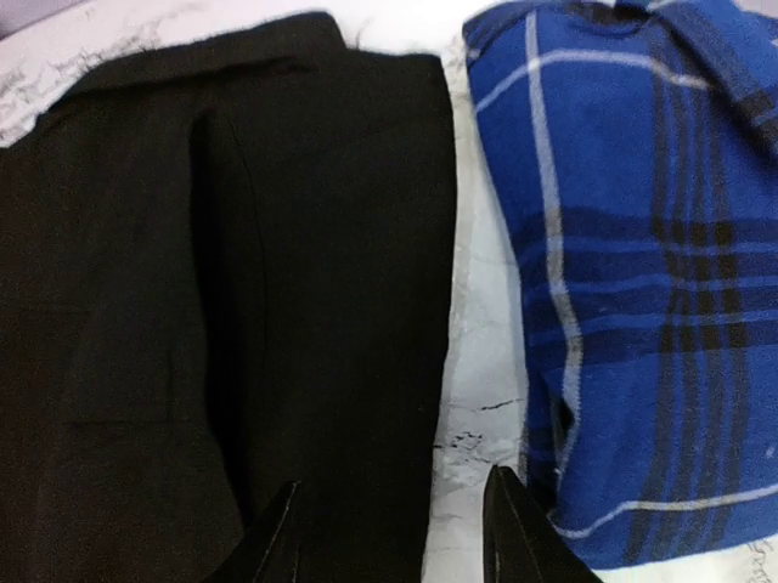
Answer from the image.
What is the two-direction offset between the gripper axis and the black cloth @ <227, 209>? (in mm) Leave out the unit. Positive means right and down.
[-53, -52]
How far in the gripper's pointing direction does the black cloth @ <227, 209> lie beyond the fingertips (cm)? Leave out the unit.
7.5
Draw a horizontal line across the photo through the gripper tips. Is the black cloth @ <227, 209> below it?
no
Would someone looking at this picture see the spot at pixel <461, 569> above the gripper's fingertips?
no
